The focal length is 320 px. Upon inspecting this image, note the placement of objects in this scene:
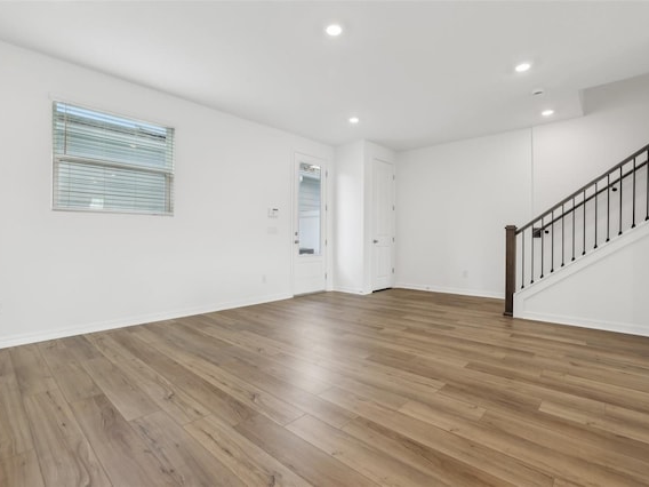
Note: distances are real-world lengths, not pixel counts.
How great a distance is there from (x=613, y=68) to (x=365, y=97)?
258 centimetres

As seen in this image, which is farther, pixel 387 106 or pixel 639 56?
pixel 387 106

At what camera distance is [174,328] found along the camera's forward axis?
3.62m

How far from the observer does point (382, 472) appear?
137 cm

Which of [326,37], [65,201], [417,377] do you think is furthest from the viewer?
[65,201]

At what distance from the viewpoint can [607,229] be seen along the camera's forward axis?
4.32m

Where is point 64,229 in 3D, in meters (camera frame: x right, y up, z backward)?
(-2.62, 0.14, -3.31)

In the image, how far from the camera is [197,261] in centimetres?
432

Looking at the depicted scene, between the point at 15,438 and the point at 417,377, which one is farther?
the point at 417,377

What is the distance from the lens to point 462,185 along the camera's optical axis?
5.84 metres

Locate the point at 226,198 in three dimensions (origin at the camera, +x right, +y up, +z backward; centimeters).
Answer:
(-139, 64, -463)

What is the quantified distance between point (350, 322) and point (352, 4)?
10.1ft

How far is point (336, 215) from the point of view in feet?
20.5

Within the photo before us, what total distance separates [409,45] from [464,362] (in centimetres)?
280

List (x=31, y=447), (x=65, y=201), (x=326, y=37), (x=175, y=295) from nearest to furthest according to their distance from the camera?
(x=31, y=447) < (x=326, y=37) < (x=65, y=201) < (x=175, y=295)

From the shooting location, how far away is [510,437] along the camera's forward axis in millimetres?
1601

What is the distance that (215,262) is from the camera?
14.8 ft

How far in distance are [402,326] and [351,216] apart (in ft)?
9.06

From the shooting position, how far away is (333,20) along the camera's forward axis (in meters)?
2.59

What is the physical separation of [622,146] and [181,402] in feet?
19.5

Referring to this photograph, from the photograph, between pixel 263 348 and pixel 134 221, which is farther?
pixel 134 221

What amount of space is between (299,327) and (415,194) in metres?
4.01

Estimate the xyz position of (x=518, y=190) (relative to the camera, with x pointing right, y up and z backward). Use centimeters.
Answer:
(318, 87, -521)
